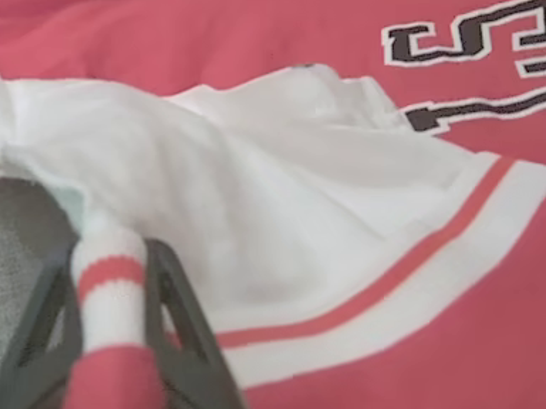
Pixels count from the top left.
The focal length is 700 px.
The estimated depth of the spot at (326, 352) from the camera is 0.130 meters.
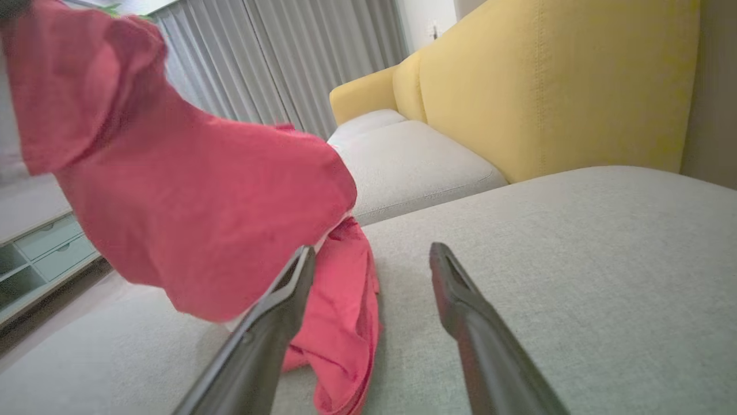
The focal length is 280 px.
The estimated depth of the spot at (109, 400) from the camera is 0.259 meters.
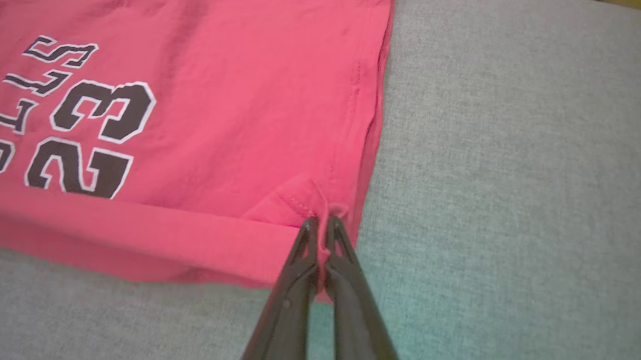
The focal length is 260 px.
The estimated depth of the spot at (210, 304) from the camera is 0.131 meters.
